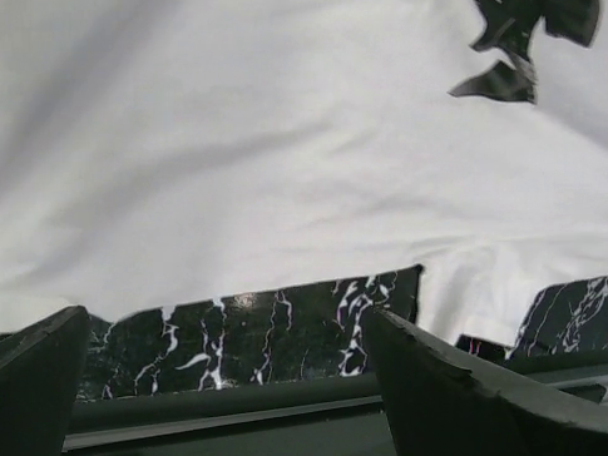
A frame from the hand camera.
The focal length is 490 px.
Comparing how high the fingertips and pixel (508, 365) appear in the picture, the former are higher.
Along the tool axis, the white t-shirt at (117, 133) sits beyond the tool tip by 12.1 centimetres.
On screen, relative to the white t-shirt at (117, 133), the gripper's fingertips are lower.
